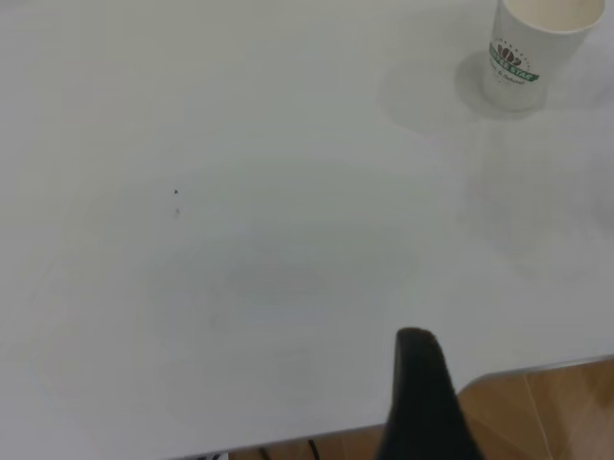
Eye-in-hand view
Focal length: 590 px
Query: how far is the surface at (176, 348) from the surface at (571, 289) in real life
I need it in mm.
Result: 331 mm
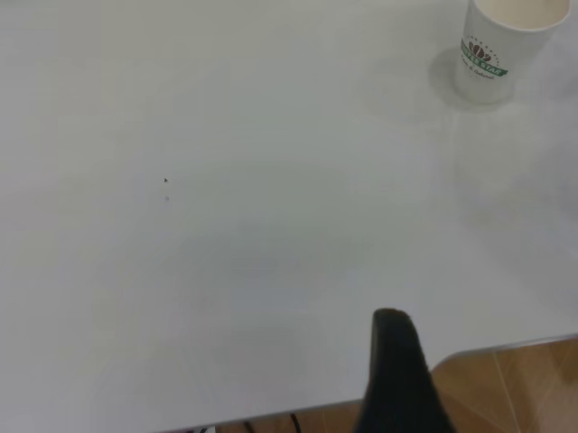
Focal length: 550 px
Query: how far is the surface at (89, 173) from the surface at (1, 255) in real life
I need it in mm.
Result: 109 mm
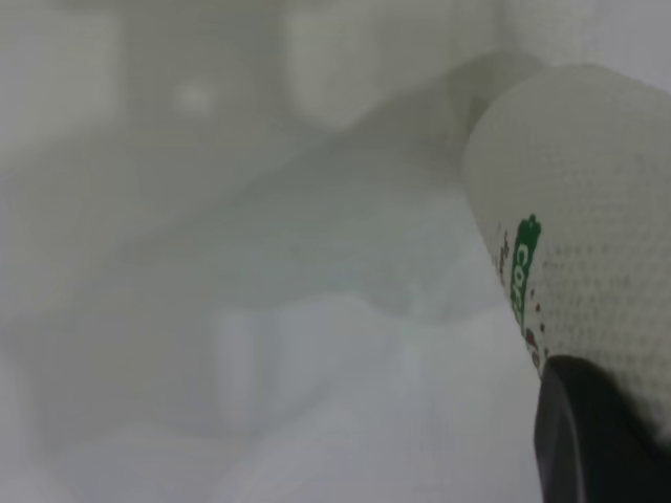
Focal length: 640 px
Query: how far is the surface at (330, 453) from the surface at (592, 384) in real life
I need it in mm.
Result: 172 mm
